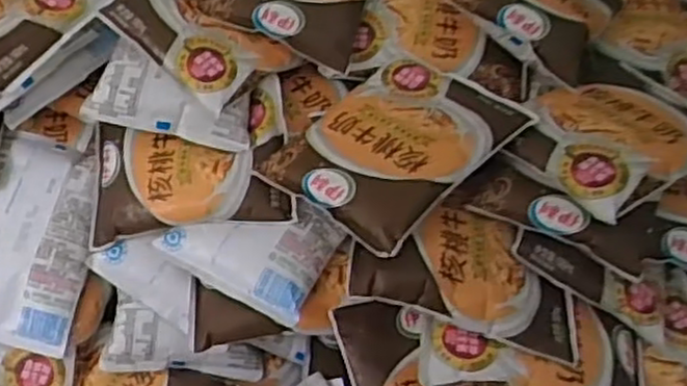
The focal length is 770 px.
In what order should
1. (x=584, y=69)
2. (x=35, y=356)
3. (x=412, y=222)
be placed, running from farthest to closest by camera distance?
1. (x=584, y=69)
2. (x=35, y=356)
3. (x=412, y=222)

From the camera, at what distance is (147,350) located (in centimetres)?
45.2

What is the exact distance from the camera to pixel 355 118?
443 mm

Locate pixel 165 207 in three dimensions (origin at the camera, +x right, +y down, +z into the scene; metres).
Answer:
(-0.103, 0.008, 0.442)

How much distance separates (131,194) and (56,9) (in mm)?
119

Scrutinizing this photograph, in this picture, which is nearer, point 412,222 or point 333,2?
point 412,222

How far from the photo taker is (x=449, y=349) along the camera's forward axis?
0.412 m

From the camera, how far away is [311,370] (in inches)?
18.36

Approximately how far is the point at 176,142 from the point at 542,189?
0.213 meters

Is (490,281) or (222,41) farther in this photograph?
(222,41)

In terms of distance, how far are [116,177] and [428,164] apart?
0.187 meters

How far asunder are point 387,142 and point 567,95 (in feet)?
0.409

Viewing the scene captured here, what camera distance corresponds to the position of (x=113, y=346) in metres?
0.449

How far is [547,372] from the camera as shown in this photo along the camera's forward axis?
1.353ft

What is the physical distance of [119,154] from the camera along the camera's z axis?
18.26 inches

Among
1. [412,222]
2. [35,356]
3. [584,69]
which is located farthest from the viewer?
[584,69]

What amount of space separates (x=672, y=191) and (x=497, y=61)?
5.17 inches

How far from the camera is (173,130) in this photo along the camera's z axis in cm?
45.2

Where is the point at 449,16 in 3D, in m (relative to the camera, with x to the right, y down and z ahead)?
(0.069, -0.115, 0.507)

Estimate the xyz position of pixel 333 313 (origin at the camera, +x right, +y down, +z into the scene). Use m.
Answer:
(-0.006, 0.066, 0.422)

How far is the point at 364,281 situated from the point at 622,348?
15.3 cm

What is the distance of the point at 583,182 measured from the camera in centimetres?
41.6

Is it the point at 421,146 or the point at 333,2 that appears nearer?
the point at 421,146
